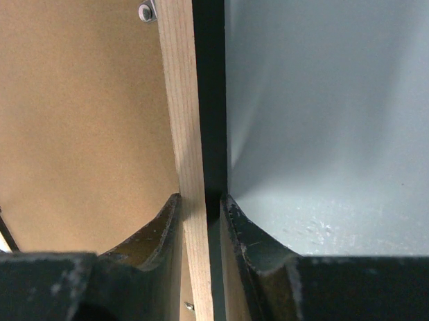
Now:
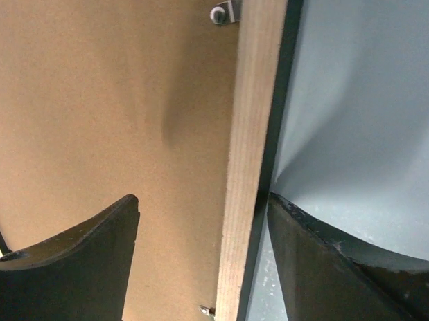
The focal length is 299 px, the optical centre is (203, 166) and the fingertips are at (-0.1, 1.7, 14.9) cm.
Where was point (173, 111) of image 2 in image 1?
[126, 111]
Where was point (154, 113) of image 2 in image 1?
[111, 114]
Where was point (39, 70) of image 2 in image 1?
[12, 82]
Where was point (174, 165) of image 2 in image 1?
[137, 164]
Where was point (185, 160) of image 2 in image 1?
[145, 159]
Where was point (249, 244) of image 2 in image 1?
[208, 239]
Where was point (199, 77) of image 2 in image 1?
[140, 76]
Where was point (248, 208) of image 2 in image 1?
[200, 202]
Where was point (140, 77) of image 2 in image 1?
[93, 80]
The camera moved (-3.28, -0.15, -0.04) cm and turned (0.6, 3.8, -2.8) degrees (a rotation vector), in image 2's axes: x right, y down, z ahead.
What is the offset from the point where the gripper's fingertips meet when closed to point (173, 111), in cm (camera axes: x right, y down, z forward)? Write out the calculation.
Match in image 1: (126, 111)
Lens distortion: small
With the camera's turn undone = (126, 111) rotated by (-0.6, -3.8, 2.8) degrees = (107, 109)
Disparity in x = 107 - 173 = -66 px
Pixels from centre = 107 - 203 = -96 px
Depth = (focal length × move right - pixels from centre × move ahead) / disparity = (299 × (-3.28) - (-96) × (-0.04)) / (-66) = (-980.72 - 3.84) / (-66) = -984.56 / (-66) = 14.9 cm
Right of the camera = (x - centre x) × depth / focal length = (173 - 203) × 14.9 / 299 = -1.5 cm
Down from the camera = (y - centre y) × depth / focal length = (111 - 166) × 14.9 / 299 = -2.7 cm
Offset = (right, down, depth) - fingertips = (-1.5, -2.7, 14.9) - (-0.1, 1.7, 14.9) = (-1.4, -4.4, 0.0) cm
If I closed now, would that point be between the fingertips? no
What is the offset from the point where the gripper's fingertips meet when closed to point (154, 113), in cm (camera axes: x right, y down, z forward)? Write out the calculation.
Match in image 1: (111, 114)
Lens distortion: small
With the camera's turn undone = (111, 114) rotated by (-0.6, -3.8, 2.8) degrees = (92, 111)
Disparity in x = 92 - 154 = -62 px
Pixels from centre = 92 - 203 = -111 px
Depth = (focal length × move right - pixels from centre × move ahead) / disparity = (299 × (-3.28) - (-111) × (-0.04)) / (-62) = (-980.72 - 4.44) / (-62) = -985.16 / (-62) = 15.9 cm
Right of the camera = (x - centre x) × depth / focal length = (154 - 203) × 15.9 / 299 = -2.6 cm
Down from the camera = (y - centre y) × depth / focal length = (113 - 166) × 15.9 / 299 = -2.8 cm
Offset = (right, down, depth) - fingertips = (-2.6, -2.8, 15.9) - (-0.1, 1.7, 14.9) = (-2.5, -4.5, 1.0) cm
If I closed now, would that point be between the fingertips? no
